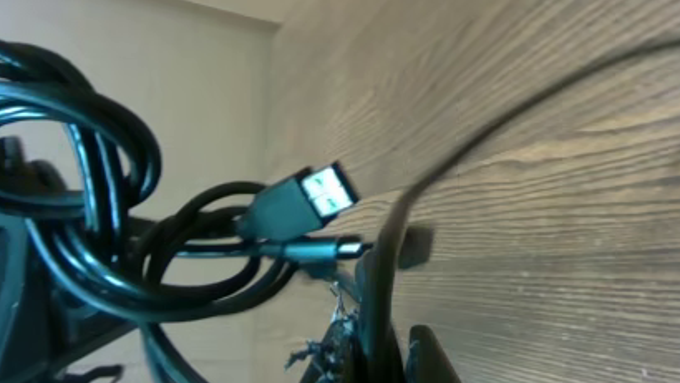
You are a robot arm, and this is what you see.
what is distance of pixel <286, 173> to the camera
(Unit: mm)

878mm

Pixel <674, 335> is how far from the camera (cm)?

24.3cm

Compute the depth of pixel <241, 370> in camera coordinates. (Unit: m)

0.957m

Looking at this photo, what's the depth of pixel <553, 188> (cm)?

32.4cm

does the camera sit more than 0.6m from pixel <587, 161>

No

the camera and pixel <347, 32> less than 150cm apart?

Yes

